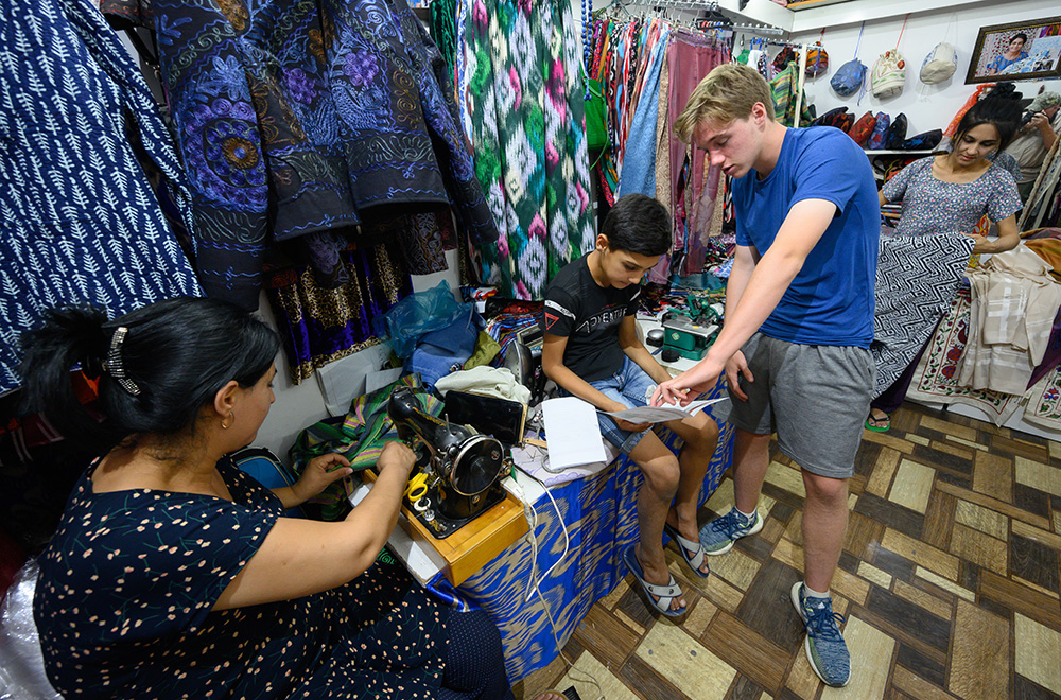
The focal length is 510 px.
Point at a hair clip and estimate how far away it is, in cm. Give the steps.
Pixel: (117, 363)
Endpoints: (115, 331), (125, 392)
Size in the image = sqrt((125 - 115)^2 + (392 - 331)^2) = 62 px
Actual size: about 8.9 cm
Depth = focal length * actual size / size in the image = 510 * 8.9 / 62 = 73.2 cm
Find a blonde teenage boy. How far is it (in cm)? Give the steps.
Pixel: (788, 324)
Endpoints: (750, 69), (822, 680)
Size in the image = sqrt((822 - 750)^2 + (680 - 69)^2) = 615 px
Actual size: about 142.2 cm
Depth = focal length * actual size / size in the image = 510 * 142.2 / 615 = 117.9 cm
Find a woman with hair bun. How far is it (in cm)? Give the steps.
Pixel: (958, 204)
Endpoints: (872, 430), (996, 95)
Size in the image = sqrt((996 - 872)^2 + (430 - 95)^2) = 357 px
Actual size: about 133.5 cm
Depth = focal length * actual size / size in the image = 510 * 133.5 / 357 = 190.7 cm
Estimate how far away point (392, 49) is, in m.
0.978
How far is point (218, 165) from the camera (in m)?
0.871
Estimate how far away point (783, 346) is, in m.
1.253
